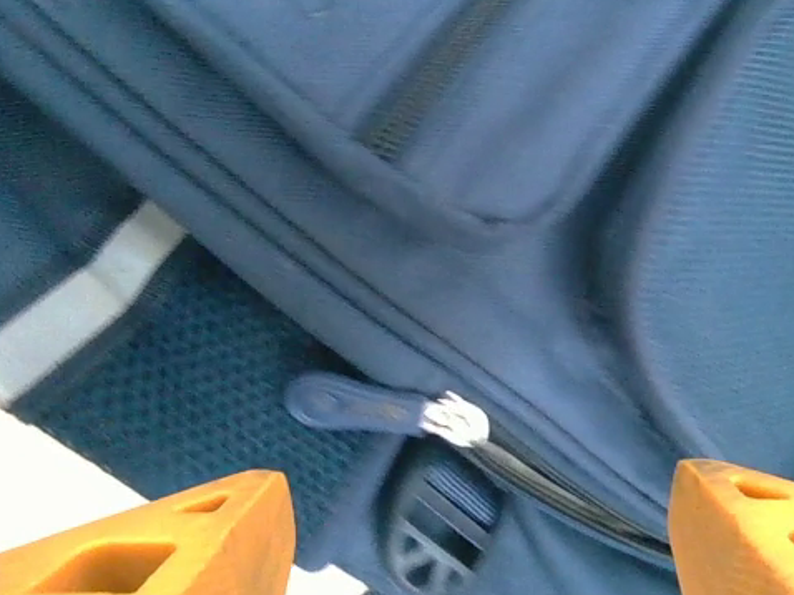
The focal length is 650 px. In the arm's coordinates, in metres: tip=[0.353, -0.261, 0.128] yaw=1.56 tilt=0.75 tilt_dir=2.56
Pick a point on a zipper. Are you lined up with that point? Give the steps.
Zipper: at (328, 401)
Where the gripper would land if lowered vertically: (361, 445)
Error right in the picture ≈ -0.008 m
Error up in the picture ≈ 0.010 m
Picture right, in the arm's axes = (cos(yaw), sin(yaw)) = (cos(1.56), sin(1.56)) = (0.011, 1.000)
Picture up, in the arm's axes = (-sin(yaw), cos(yaw)) = (-1.000, 0.011)
Move = error right * picture right + error up * picture up = -0.008 * (0.011, 1.000) + 0.010 * (-1.000, 0.011) = (-0.010, -0.008) m
Target = tip + move = (0.353, -0.261) + (-0.010, -0.008) = (0.343, -0.269) m
Distance to move = sqrt((-0.010)^2 + (-0.008)^2) = 0.013 m
Lined up (within 0.02 m)? 0.013 < 0.02, so yes
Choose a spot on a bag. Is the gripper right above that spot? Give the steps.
Bag: at (733, 170)
Where the gripper would land if lowered vertically: (361, 445)
Error right in the picture ≈ 0.088 m
Error up in the picture ≈ 0.068 m
Picture right, in the arm's axes = (cos(yaw), sin(yaw)) = (cos(1.56), sin(1.56)) = (0.011, 1.000)
Picture up, in the arm's axes = (-sin(yaw), cos(yaw)) = (-1.000, 0.011)
Move = error right * picture right + error up * picture up = 0.088 * (0.011, 1.000) + 0.068 * (-1.000, 0.011) = (-0.067, 0.089) m
Target = tip + move = (0.353, -0.261) + (-0.067, 0.089) = (0.286, -0.172) m
Distance to move = sqrt((-0.067)^2 + 0.089^2) = 0.111 m
Lined up (within 0.02 m)? 0.111 >= 0.02, so no
